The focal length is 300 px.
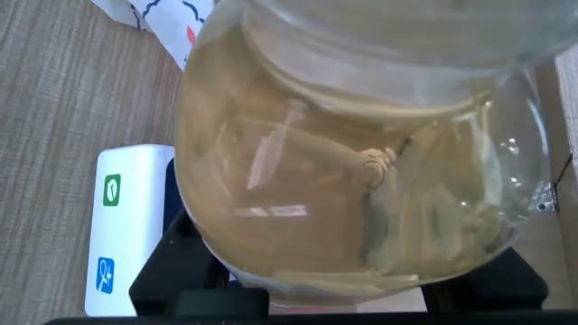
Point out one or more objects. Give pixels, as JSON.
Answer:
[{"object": "bottle", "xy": [343, 162]}]

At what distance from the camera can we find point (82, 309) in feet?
0.580

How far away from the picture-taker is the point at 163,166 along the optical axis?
16.8cm

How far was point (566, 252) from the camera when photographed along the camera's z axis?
199 millimetres

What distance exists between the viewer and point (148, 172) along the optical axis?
0.537ft

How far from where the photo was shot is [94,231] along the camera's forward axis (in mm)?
177

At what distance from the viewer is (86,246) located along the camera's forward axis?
181 mm

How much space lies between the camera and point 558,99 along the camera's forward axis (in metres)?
0.211
